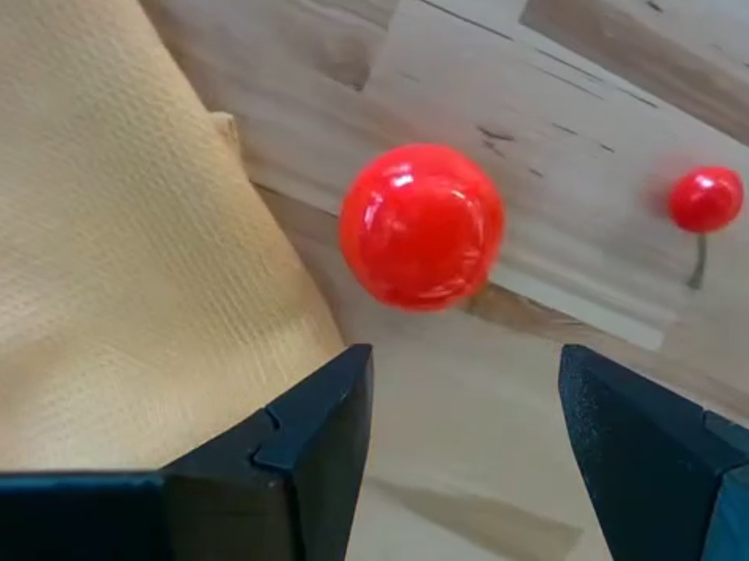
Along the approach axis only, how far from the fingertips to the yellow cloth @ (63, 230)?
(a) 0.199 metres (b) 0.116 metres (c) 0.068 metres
c
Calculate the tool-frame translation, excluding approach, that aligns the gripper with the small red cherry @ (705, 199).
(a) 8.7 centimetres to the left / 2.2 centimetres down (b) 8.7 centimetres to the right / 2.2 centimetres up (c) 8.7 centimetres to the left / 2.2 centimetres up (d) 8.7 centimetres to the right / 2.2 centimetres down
b
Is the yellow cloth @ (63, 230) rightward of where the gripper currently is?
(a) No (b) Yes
a
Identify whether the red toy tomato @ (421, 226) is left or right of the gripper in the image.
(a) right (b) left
b
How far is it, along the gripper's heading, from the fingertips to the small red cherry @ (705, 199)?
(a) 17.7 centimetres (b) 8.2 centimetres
b
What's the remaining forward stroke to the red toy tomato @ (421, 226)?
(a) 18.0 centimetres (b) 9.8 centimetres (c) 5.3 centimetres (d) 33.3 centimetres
c
